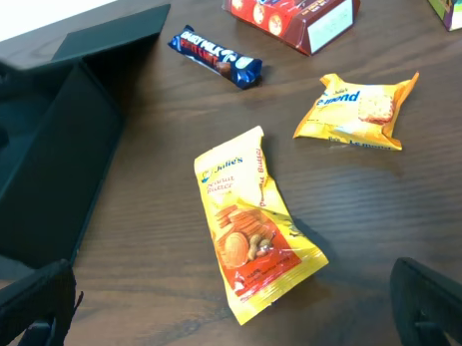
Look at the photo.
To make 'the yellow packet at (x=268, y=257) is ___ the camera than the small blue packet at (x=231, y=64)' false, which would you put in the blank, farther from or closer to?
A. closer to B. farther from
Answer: B
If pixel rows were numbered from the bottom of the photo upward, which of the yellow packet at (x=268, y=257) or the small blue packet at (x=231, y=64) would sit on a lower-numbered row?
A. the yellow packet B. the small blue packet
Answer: A
